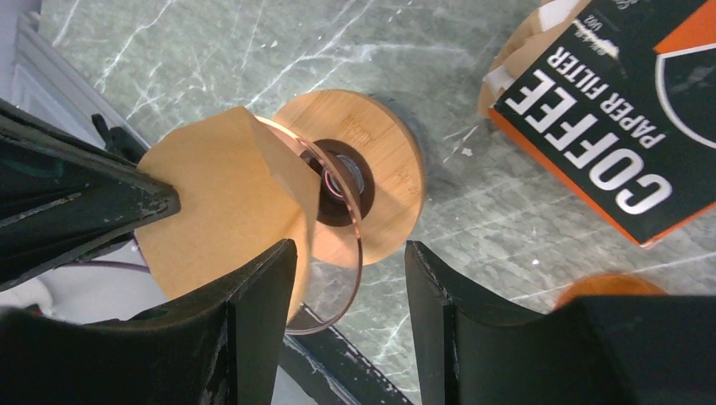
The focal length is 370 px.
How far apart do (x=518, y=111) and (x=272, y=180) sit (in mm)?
166

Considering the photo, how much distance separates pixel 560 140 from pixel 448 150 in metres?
0.10

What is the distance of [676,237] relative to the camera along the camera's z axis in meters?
0.27

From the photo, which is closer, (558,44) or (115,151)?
(558,44)

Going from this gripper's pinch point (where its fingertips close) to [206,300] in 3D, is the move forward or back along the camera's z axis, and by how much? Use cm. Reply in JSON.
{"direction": "back", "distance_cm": 6.7}

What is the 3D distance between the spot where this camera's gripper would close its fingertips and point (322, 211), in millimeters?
109

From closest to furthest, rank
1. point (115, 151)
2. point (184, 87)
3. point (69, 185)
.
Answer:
point (69, 185) < point (184, 87) < point (115, 151)

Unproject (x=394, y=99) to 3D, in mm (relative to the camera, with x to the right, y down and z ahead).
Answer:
(26, -88, 317)

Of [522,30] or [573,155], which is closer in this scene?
[573,155]

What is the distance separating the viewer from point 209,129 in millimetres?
153

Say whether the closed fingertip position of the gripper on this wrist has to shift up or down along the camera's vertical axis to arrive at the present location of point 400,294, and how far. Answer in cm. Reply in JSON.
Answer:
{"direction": "down", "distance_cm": 7.8}

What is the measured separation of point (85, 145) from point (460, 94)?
0.25m

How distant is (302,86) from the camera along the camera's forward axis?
349 millimetres

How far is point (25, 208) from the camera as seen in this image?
0.434 ft

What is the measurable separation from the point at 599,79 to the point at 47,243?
0.926 feet

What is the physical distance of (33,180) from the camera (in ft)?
0.43

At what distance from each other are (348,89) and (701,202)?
0.26 meters

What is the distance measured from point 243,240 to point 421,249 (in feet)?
0.29

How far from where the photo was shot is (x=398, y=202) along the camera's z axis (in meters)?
0.23

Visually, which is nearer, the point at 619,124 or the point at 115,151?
the point at 619,124

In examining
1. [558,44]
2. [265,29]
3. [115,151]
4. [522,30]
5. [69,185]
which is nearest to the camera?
[69,185]

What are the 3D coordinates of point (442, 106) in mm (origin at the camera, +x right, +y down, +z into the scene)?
(64, -78, 304)

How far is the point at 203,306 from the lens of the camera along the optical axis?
0.08m

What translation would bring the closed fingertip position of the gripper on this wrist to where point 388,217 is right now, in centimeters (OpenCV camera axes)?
(2.1, -0.8, 8.4)

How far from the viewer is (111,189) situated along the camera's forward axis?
0.495 feet

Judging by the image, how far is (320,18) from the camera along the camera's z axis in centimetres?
32.1

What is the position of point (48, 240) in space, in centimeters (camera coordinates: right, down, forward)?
(-12.5, 1.5, 14.3)
